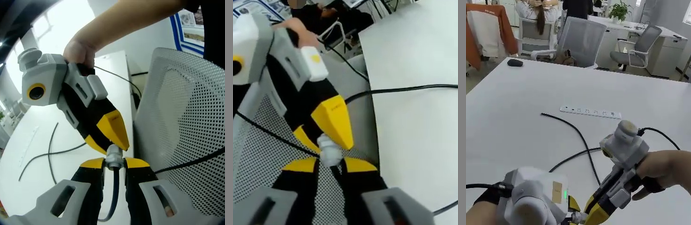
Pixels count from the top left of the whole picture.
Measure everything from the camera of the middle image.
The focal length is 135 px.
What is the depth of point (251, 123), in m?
0.185
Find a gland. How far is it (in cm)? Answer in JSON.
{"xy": [330, 153], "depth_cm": 10.9}
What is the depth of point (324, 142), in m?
0.115
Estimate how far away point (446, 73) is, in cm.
19.5
